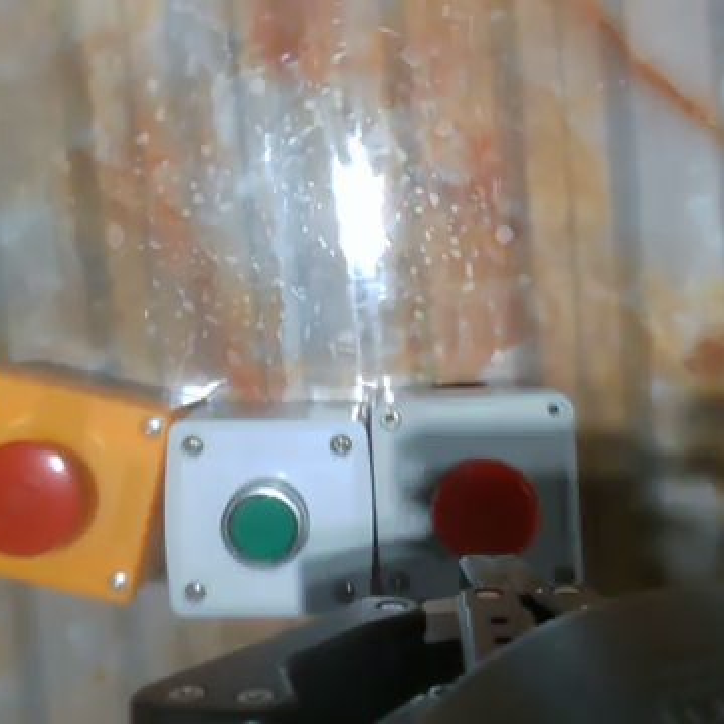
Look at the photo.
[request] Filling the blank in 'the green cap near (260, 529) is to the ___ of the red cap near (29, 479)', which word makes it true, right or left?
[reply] right
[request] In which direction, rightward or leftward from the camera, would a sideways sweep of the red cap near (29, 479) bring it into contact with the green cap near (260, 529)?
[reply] rightward
